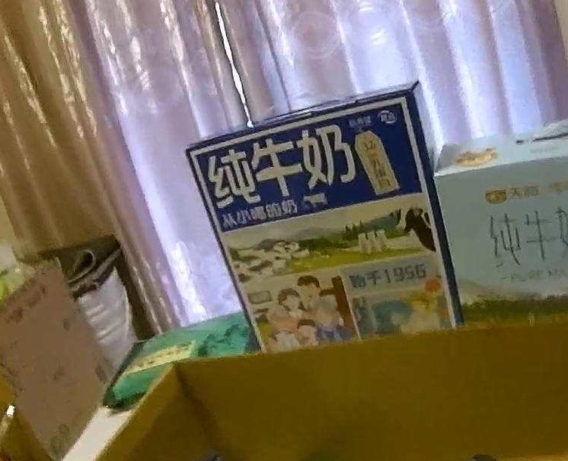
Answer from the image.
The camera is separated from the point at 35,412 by 119 centimetres.
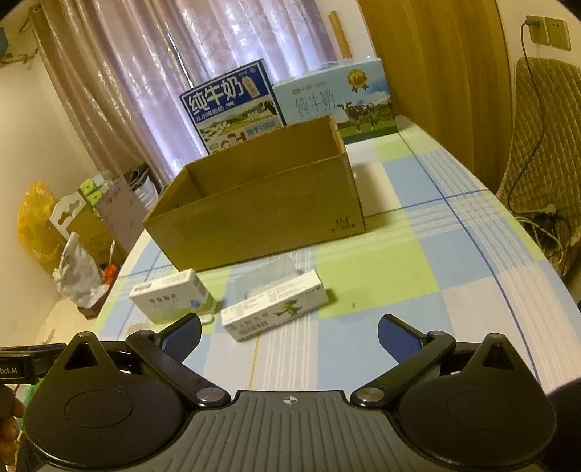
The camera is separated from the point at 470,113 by 67 centimetres.
